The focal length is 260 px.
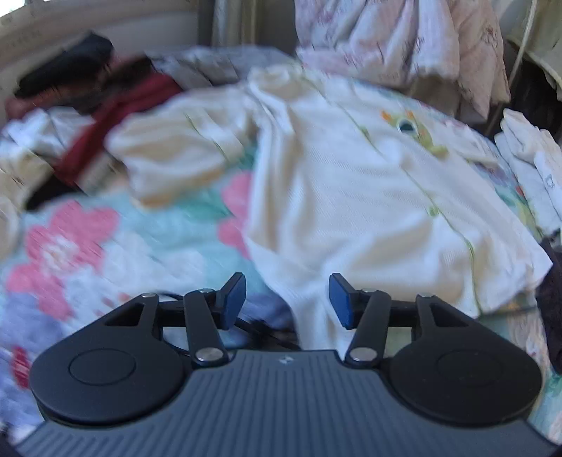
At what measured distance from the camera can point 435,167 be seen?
399 millimetres

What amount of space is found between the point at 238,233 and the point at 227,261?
0.118 ft

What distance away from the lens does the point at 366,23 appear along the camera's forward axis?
0.678 meters

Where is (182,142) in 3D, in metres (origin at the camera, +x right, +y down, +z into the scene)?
(-0.135, -0.101, 0.323)

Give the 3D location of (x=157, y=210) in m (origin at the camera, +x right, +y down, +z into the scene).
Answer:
(-0.139, -0.009, 0.265)

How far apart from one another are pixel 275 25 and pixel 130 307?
4.971 feet

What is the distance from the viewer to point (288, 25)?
3.689 feet

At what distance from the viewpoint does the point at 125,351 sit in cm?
5.6

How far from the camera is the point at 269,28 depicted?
3.838 feet

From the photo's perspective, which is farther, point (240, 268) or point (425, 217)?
point (425, 217)

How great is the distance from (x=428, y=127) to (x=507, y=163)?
0.321m

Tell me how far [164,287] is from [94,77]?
655mm

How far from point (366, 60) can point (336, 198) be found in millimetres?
647

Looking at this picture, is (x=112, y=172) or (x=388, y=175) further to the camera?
(x=388, y=175)

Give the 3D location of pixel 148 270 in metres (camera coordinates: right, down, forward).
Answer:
(-0.127, 0.048, 0.219)

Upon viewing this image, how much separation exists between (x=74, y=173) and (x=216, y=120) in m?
0.232

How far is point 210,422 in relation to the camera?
0.039m

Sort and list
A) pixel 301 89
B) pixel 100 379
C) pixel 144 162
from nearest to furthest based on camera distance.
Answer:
pixel 100 379, pixel 144 162, pixel 301 89

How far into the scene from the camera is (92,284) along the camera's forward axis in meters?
0.197

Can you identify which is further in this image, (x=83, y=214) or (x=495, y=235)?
(x=495, y=235)

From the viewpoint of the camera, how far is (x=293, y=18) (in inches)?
43.12

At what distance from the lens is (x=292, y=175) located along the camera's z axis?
338 mm

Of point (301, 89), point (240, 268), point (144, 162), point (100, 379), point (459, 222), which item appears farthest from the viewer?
point (301, 89)
